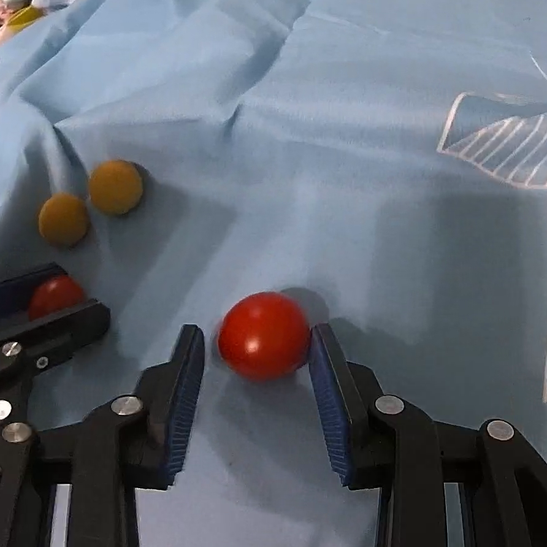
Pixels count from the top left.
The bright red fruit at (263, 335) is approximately 3cm in width.
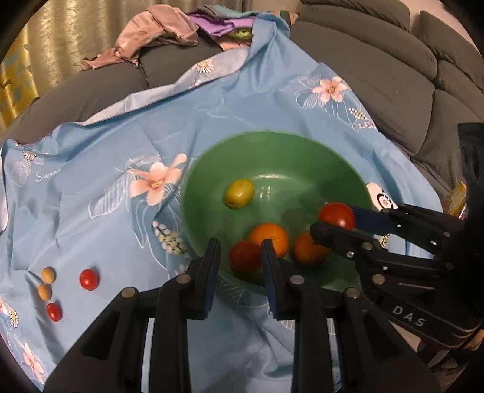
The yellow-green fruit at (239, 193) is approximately 5cm in width.
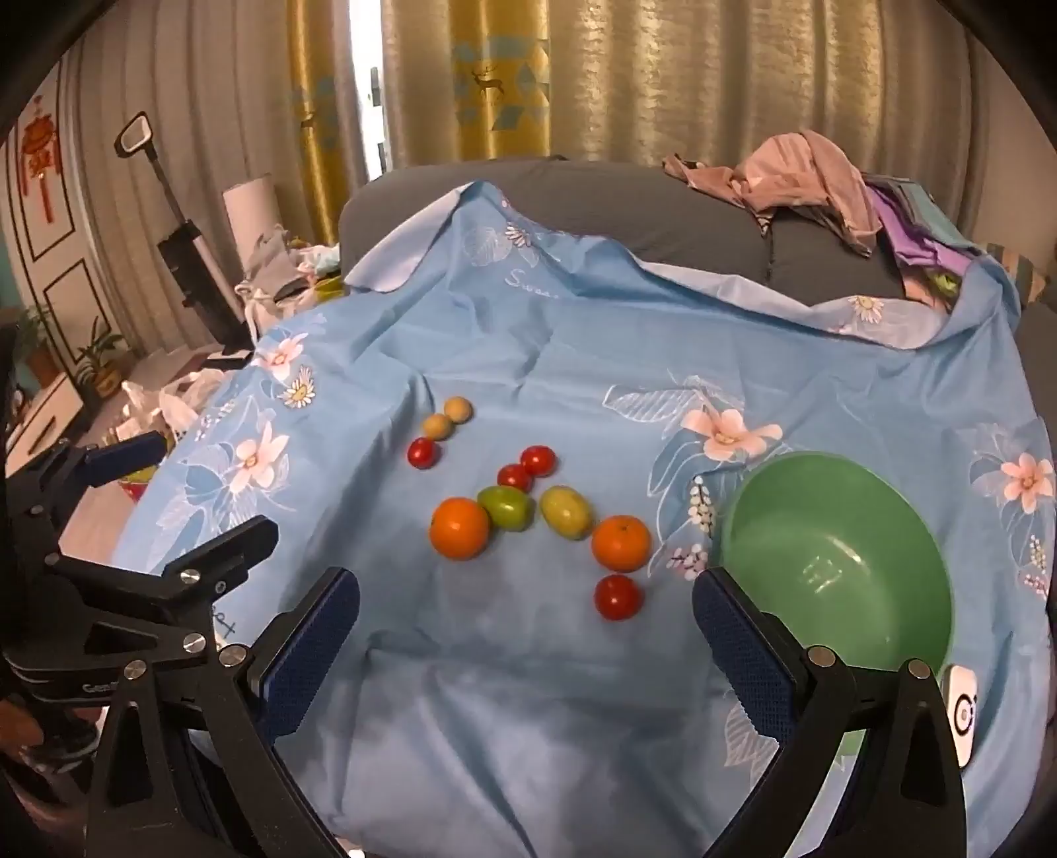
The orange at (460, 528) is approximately 4cm in width.
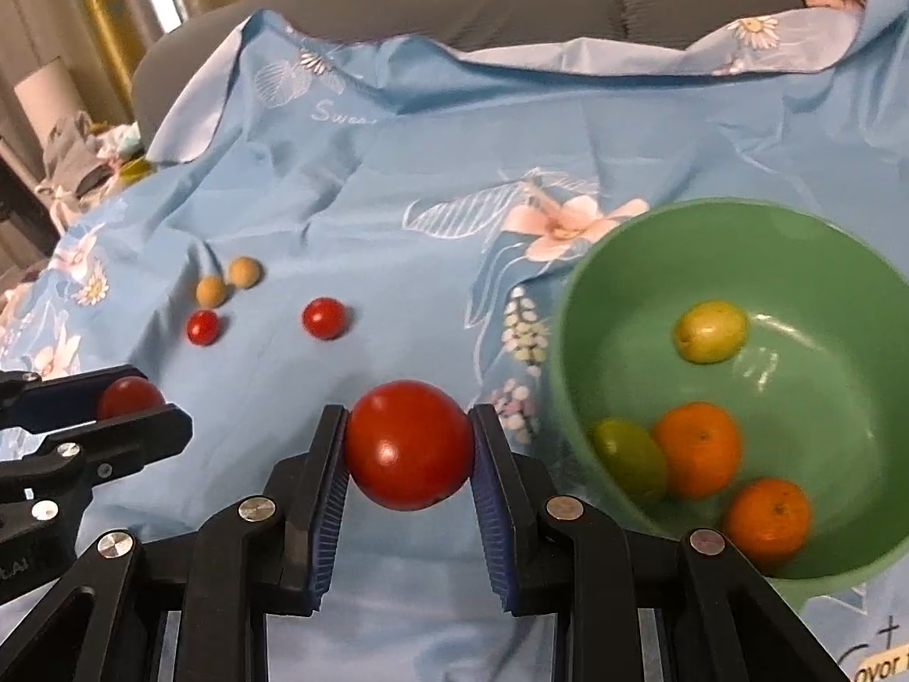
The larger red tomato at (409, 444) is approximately 3cm in width.
